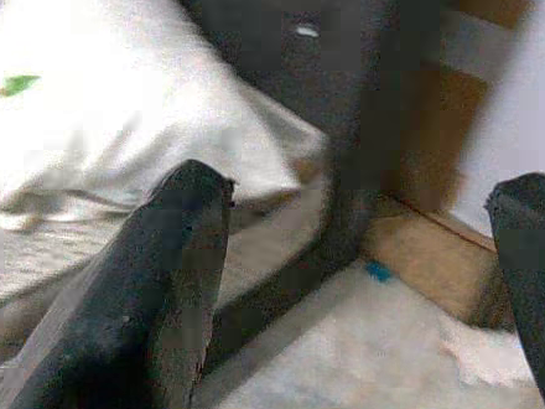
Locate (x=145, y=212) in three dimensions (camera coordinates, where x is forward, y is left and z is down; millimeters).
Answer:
(78, 19, 1)

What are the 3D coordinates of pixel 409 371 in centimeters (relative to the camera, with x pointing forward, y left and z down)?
(99.6, -27.2, 32.9)

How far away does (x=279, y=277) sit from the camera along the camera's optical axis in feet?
2.91

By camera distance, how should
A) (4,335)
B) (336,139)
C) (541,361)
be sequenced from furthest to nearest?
1. (336,139)
2. (4,335)
3. (541,361)

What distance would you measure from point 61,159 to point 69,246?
4.01 inches

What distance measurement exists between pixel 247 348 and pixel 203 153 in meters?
0.50

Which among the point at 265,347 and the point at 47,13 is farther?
the point at 265,347

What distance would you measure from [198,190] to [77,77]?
0.59 meters

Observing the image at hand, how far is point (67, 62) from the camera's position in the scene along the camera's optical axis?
0.63 m

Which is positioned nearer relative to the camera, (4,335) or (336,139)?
(4,335)

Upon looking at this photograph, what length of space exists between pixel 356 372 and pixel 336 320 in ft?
0.38

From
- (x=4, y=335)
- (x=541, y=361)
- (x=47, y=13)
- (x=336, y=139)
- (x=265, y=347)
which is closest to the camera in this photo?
(x=541, y=361)

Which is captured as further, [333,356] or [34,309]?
[333,356]

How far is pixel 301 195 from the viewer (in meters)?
0.79

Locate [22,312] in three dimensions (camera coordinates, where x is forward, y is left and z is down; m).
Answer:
(0.549, 0.252, 0.109)

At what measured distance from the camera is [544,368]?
0.08 m

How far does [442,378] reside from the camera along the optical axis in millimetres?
995

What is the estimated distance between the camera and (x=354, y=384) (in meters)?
0.96

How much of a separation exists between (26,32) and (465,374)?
0.97 m

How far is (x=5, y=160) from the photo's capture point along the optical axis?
0.59 m

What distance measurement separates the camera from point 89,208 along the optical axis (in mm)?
629

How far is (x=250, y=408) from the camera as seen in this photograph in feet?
2.98

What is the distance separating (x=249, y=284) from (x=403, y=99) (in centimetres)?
41.0
